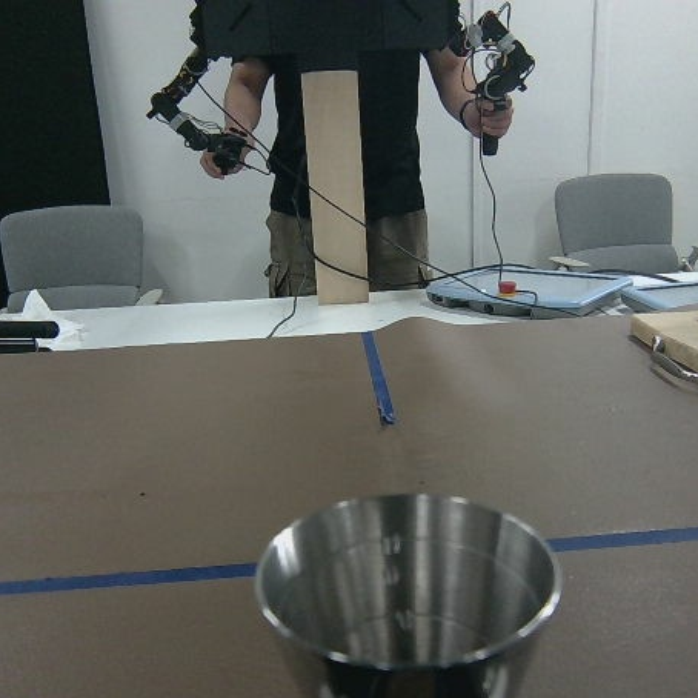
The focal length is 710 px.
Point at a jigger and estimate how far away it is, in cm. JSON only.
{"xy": [406, 601], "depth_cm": 21.1}
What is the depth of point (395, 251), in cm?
168.5
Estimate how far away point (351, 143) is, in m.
1.225
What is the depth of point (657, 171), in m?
2.589
